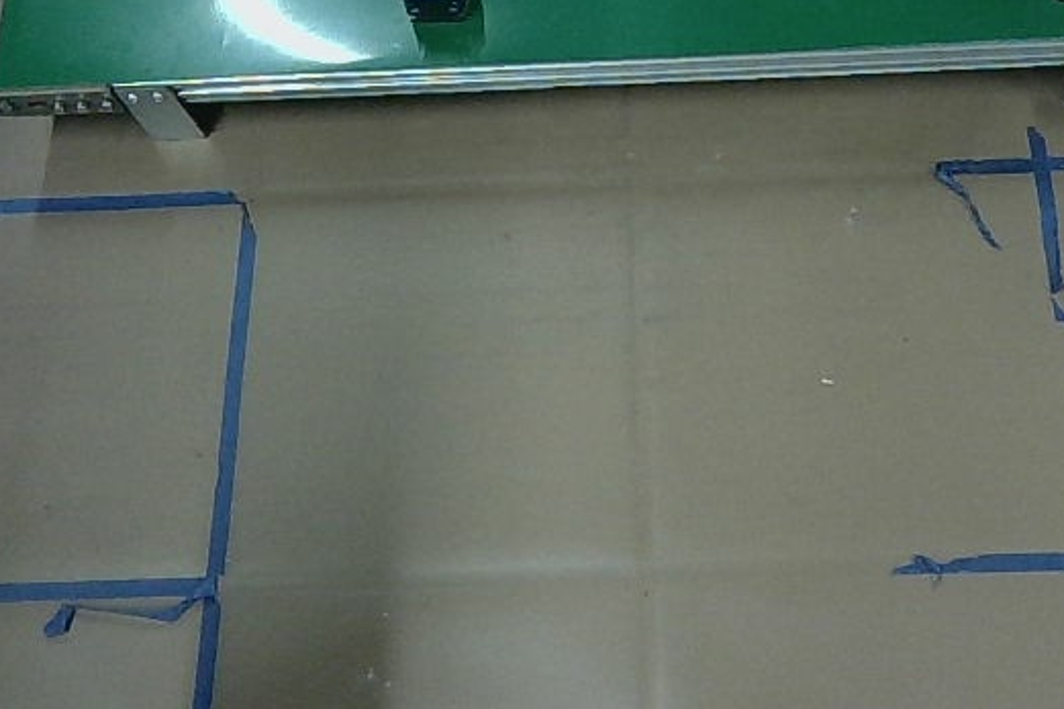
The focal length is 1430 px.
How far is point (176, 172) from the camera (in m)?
0.91
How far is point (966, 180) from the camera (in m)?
0.87
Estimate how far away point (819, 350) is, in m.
0.83
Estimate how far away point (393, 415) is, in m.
0.83
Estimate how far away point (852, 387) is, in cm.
82.7
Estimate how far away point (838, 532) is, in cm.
79.0
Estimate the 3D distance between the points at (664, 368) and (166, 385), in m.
0.30
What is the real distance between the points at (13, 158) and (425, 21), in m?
0.29
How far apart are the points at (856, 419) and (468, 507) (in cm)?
22.7
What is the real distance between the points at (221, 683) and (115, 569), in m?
0.09
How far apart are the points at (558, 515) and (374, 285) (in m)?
0.18
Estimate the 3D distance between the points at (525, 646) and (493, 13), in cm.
36.7
